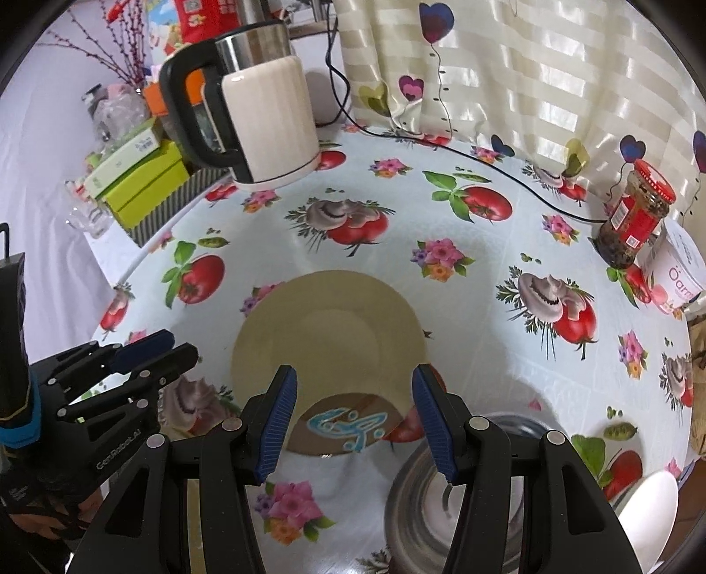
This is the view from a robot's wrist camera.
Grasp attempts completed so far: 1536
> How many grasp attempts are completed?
1536 grasp attempts have been completed.
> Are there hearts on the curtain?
Yes, the curtain is decorated with hearts.
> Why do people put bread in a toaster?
People toast bread to make it warm, brown and crisp.
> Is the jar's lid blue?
No, the jar's lid is red.
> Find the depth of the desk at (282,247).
The camera is separated from the desk at (282,247) by 281 mm.
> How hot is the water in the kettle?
I can't tell the water's temperature from the photo.
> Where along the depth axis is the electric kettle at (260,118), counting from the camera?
The distance from the camera to the electric kettle at (260,118) is 265 mm.
